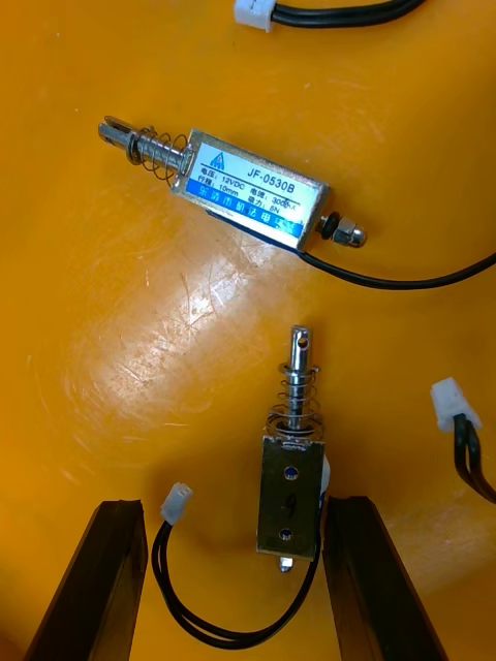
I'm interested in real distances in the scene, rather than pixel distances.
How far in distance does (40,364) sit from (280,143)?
87mm

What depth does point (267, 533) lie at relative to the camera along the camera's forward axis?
9.4 centimetres

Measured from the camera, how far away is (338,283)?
0.091m

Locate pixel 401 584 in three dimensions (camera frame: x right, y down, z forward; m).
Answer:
(0.029, 0.048, 0.072)

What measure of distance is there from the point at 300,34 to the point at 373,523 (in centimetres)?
10.4

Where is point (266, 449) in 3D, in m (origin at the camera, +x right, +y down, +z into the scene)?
(0.006, 0.029, 0.092)

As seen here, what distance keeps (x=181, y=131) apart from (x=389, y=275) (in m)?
0.057

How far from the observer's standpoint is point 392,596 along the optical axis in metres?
0.070

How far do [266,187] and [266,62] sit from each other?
0.104 ft

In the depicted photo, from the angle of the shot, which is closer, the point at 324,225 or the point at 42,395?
the point at 324,225

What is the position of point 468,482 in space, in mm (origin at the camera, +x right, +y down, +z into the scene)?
(39, 28, 68)

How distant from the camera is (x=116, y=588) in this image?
0.252 feet

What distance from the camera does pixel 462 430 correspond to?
2.52 inches

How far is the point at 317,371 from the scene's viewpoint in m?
0.096

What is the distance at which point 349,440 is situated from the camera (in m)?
0.097

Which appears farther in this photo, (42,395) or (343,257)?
(42,395)

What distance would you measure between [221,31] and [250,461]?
0.331ft

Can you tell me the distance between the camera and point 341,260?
0.295ft

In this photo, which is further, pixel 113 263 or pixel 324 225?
pixel 113 263

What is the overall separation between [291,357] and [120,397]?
0.159 feet

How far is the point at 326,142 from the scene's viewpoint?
0.284ft
